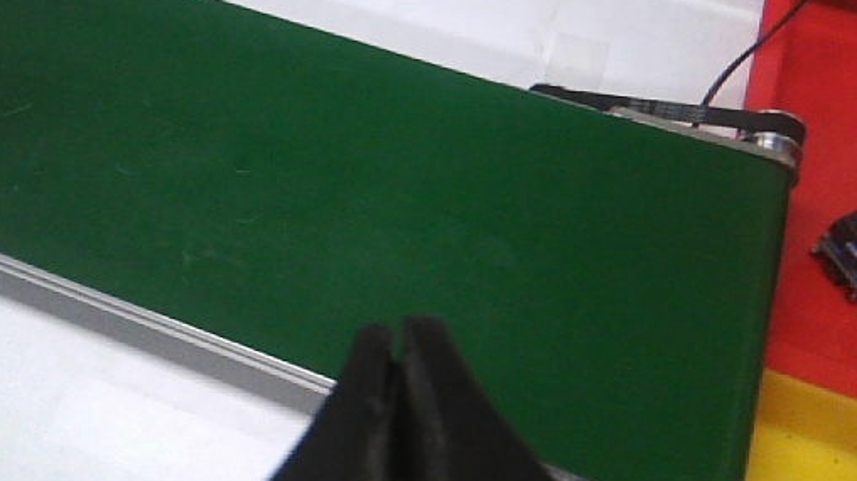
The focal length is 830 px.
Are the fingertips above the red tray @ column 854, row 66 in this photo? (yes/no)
no
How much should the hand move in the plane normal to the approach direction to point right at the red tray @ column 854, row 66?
9.4 in right, then 1.5 in down
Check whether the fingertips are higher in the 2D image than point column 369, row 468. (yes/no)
yes
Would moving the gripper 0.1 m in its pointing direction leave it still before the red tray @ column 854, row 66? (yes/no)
yes
